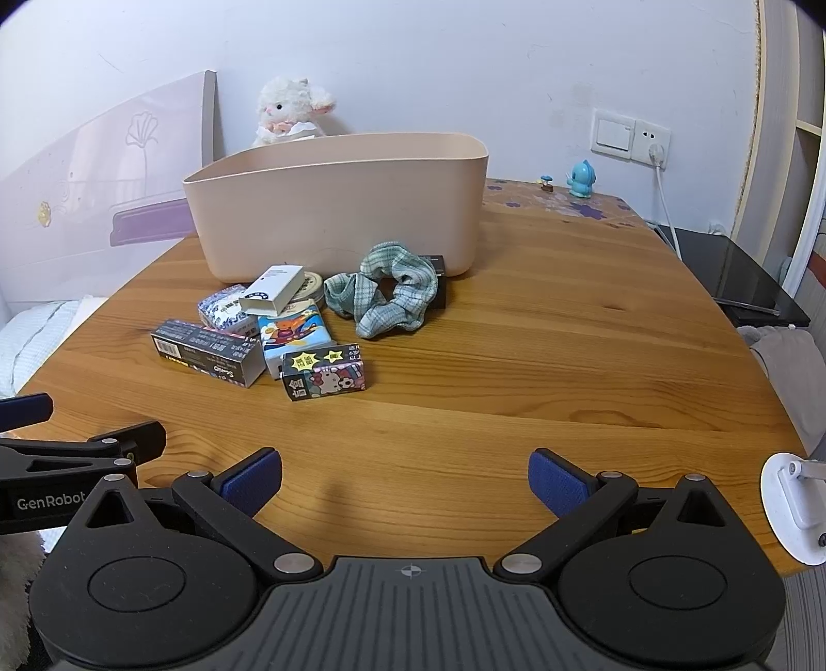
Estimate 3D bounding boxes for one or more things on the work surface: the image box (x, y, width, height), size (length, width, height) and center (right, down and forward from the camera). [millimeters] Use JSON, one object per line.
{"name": "blue cartoon box", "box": [282, 344, 84, 57], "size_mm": [50, 22, 23], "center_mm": [-56, 25, 241]}

